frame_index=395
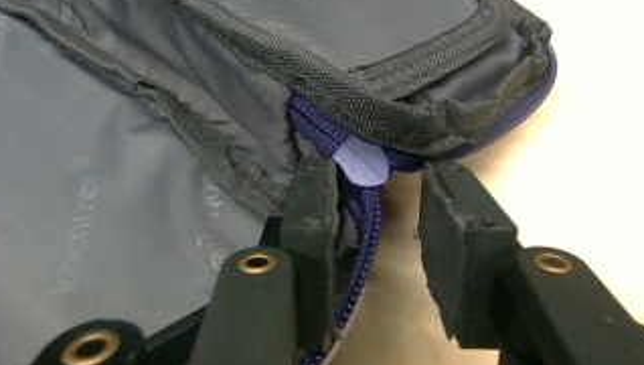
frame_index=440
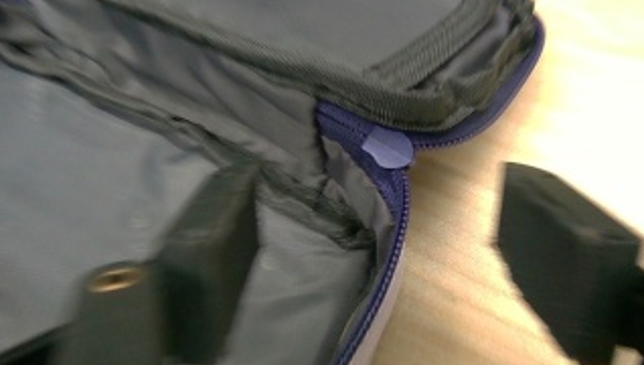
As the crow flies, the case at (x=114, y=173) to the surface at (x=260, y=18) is 8 centimetres.
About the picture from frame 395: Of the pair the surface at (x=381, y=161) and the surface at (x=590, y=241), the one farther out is the surface at (x=590, y=241).
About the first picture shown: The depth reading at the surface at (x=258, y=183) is 15 centimetres.
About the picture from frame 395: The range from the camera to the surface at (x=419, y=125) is 10 centimetres.
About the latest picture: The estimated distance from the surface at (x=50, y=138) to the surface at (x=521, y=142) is 18 centimetres.
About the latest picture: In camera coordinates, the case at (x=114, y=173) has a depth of 16 centimetres.
